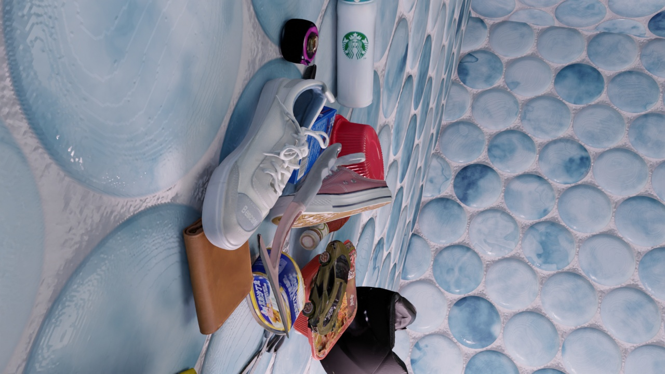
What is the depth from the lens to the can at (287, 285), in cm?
69.3
